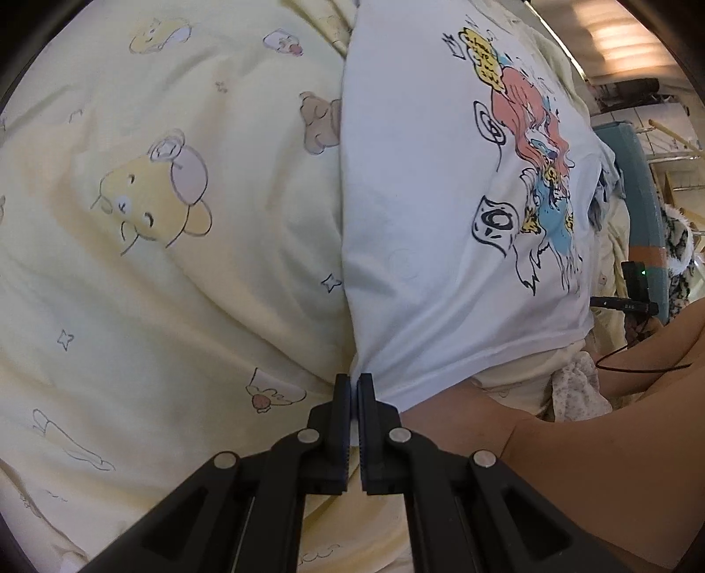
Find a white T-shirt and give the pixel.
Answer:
(419, 212)

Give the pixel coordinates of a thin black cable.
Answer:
(638, 371)

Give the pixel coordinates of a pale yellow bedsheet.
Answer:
(176, 287)

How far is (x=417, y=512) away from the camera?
4.9 centimetres

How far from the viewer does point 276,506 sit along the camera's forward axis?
49 mm
